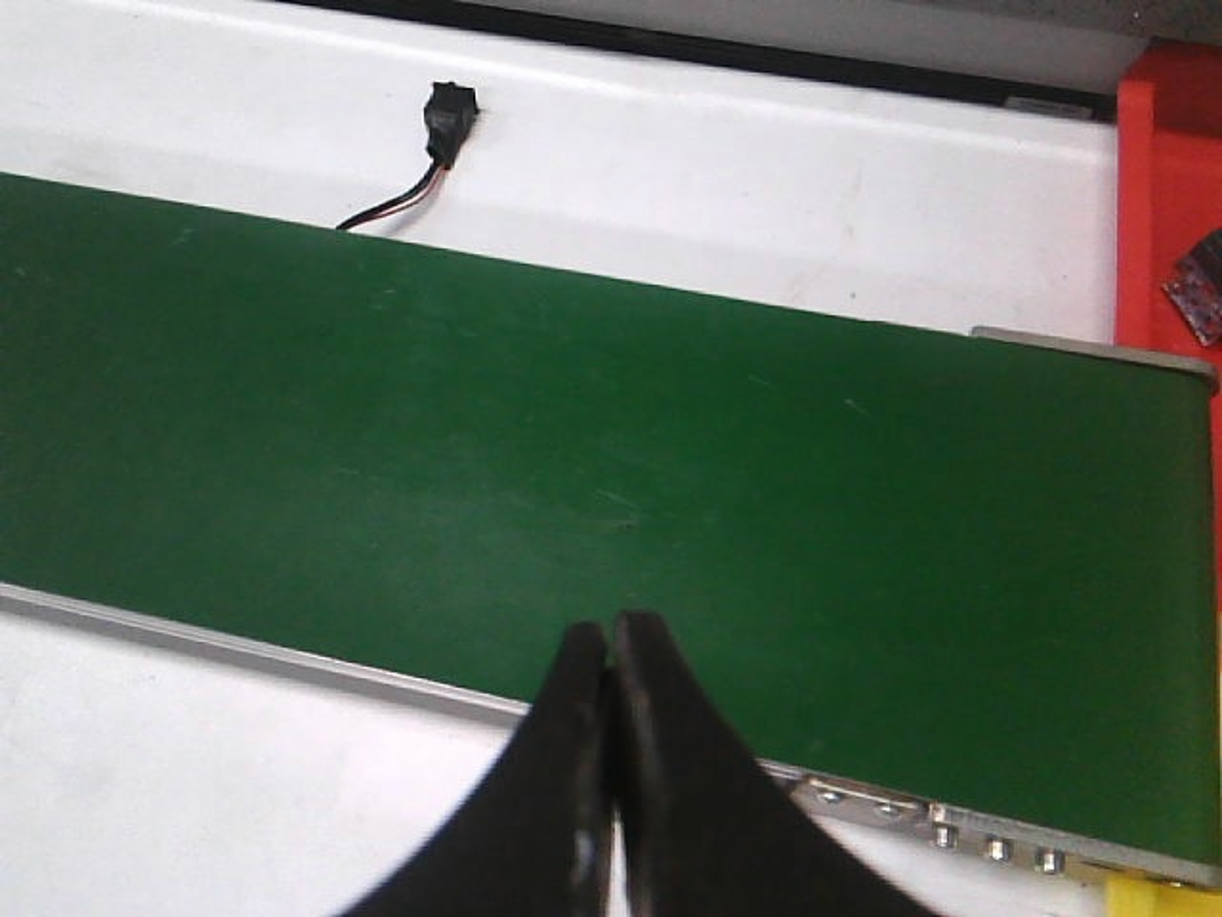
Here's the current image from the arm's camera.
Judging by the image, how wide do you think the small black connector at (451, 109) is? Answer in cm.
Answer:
approx. 2.2 cm
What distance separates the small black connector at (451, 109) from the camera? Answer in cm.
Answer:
approx. 43.9 cm
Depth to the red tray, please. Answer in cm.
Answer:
approx. 40.7 cm
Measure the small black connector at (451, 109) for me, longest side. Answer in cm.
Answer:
approx. 3.7 cm
